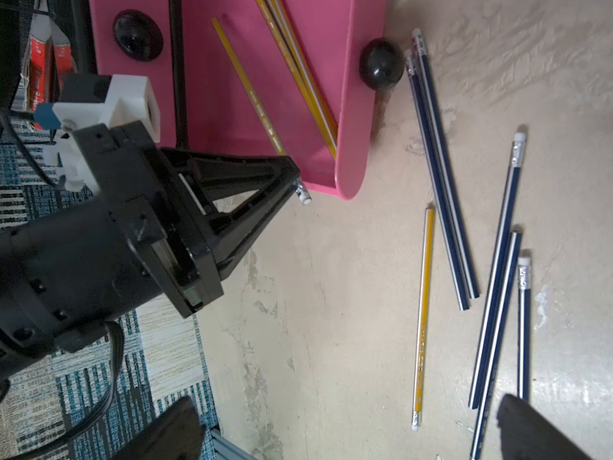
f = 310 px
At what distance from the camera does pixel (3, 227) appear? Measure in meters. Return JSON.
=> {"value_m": 0.685}
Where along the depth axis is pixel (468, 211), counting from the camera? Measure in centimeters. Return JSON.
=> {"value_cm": 21.6}
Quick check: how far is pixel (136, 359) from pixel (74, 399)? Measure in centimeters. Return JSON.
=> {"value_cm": 11.4}
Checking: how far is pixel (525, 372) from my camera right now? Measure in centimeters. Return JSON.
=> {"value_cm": 19.3}
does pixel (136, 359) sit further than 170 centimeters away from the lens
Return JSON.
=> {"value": false}
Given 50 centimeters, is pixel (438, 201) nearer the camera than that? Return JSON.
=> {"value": true}
